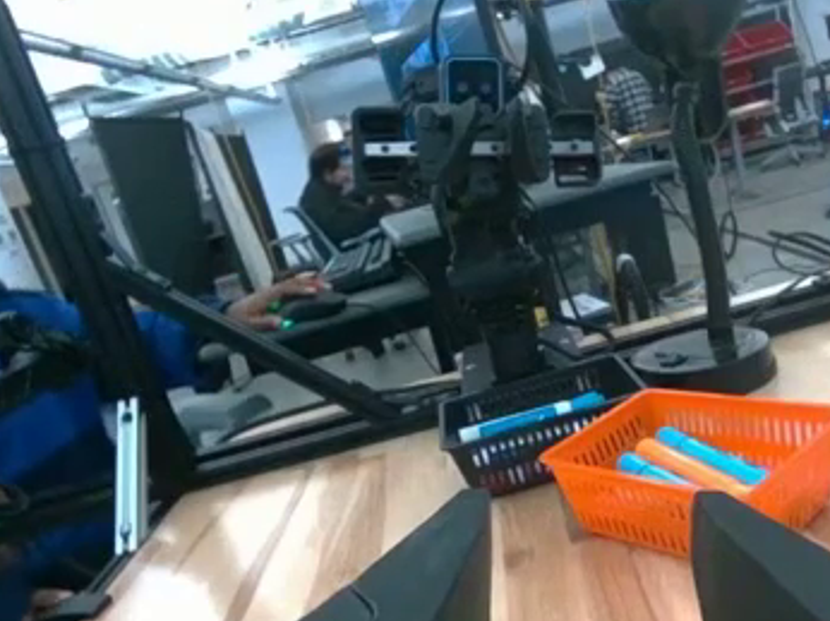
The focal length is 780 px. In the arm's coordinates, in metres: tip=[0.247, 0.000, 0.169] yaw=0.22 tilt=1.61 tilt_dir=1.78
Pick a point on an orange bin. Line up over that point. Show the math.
Orange bin: pixel (747, 423)
Going straight down, the gripper lands: below the image
Offset right in the image ≈ 0.103 m
Offset up in the image ≈ 0.357 m
Image right, in the arm's axes = (cos(yaw), sin(yaw)) = (cos(0.22), sin(0.22)) = (0.976, 0.218)
Image up, in the arm's axes = (-sin(yaw), cos(yaw)) = (-0.218, 0.976)
Move = offset right × image right + offset up × image up = 0.103 × (0.976, 0.218) + 0.357 × (-0.218, 0.976) = (0.023, 0.371) m
New position = tip + move = (0.247, 0.000) + (0.023, 0.371) = (0.270, 0.371) m
Distance to move = √(0.023² + 0.371²) = 0.372 m
Lined up before the move (within 0.02 m)? 0.372 ≥ 0.02, so no
